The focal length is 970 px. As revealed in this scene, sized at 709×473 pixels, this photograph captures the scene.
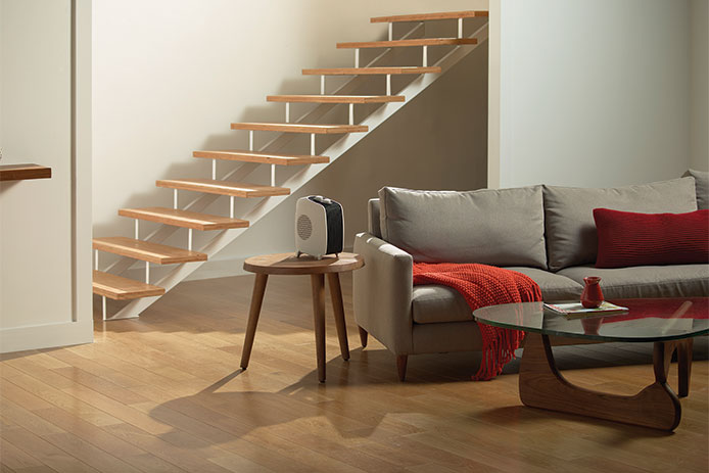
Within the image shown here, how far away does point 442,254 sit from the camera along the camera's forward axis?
4.59 meters

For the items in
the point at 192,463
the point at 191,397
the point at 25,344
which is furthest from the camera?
the point at 25,344

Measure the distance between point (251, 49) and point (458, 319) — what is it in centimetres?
361

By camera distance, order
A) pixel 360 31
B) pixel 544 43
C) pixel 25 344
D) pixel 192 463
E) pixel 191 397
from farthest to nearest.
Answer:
pixel 360 31 > pixel 544 43 > pixel 25 344 > pixel 191 397 > pixel 192 463

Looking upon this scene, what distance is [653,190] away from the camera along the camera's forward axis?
504cm

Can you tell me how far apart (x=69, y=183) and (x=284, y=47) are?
2.77 metres

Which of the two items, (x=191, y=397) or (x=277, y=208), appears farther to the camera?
(x=277, y=208)

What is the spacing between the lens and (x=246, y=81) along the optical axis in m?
7.04

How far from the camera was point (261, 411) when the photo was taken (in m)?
3.67

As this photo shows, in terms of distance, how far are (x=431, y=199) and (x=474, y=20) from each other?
351 cm

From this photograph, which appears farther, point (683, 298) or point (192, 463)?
point (683, 298)

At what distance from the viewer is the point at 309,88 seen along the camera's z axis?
733 cm

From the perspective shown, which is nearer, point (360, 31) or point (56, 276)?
point (56, 276)

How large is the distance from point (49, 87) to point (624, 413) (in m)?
3.09

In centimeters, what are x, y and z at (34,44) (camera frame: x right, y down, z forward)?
(-155, -93, 468)

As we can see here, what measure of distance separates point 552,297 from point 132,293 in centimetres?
236

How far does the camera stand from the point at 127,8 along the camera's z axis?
6.46m

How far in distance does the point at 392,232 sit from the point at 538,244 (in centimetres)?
75

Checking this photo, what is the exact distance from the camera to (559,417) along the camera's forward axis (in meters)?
3.57

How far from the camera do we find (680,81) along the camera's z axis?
22.5ft

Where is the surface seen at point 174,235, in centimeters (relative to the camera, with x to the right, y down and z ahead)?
(-127, -1, 680)

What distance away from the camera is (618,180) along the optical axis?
671cm

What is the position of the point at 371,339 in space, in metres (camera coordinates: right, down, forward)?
(0.09, 0.53, 4.93)
